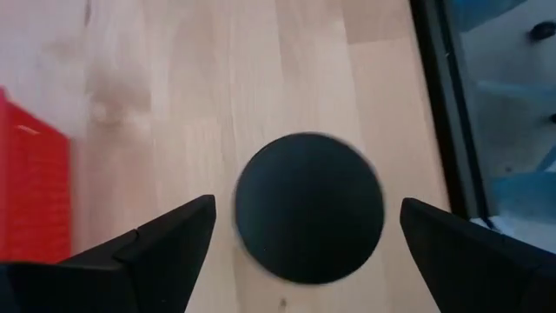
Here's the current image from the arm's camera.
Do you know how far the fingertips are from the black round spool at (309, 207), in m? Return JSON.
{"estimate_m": 0.025}
